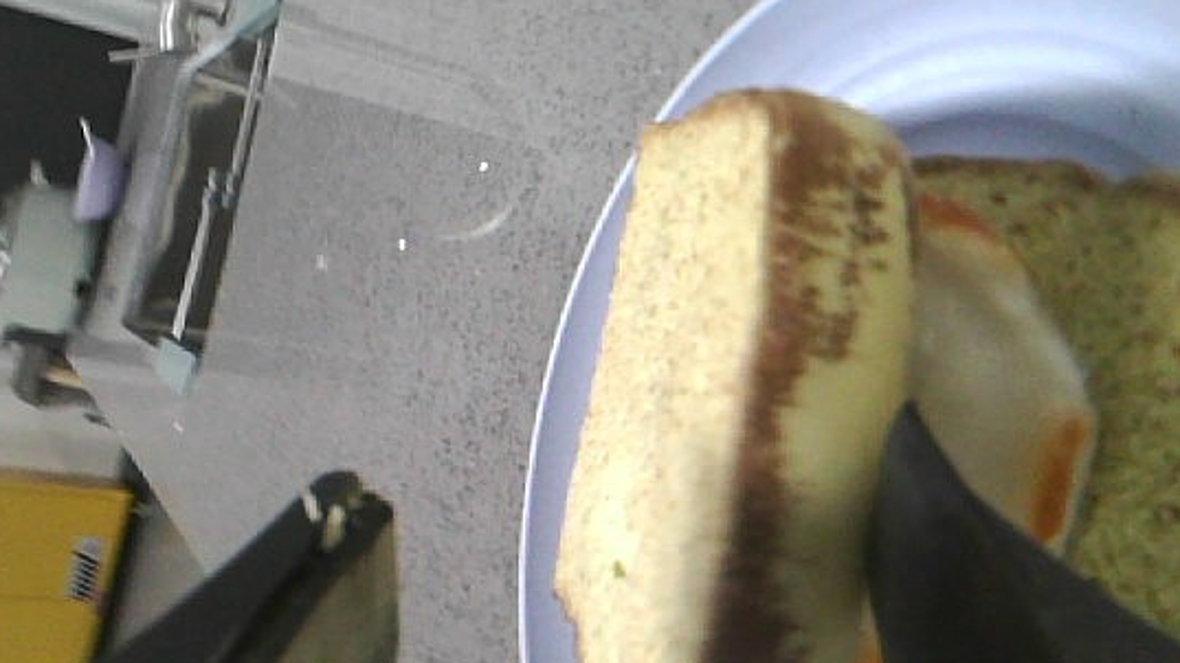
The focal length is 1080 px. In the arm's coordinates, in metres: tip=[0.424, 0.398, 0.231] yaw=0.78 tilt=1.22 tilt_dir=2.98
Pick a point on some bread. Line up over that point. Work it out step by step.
Bread: at (1159, 288)
Going straight down, the gripper lands at: (689, 551)
Offset right in the image ≈ 0.019 m
Offset up in the image ≈ 0.040 m
Image right, in the arm's axes = (cos(yaw), sin(yaw)) = (cos(0.78), sin(0.78)) = (0.711, 0.703)
Image up, in the arm's axes = (-sin(yaw), cos(yaw)) = (-0.703, 0.711)
Move = offset right × image right + offset up × image up = 0.019 × (0.711, 0.703) + 0.040 × (-0.703, 0.711) = (-0.015, 0.042) m
Goal = tip + move = (0.424, 0.398) + (-0.015, 0.042) = (0.409, 0.440) m
Length of the move = √((-0.015)² + 0.042²) = 0.045 m
Lined up before the move (within 0.02 m)? 0.045 ≥ 0.02, so no
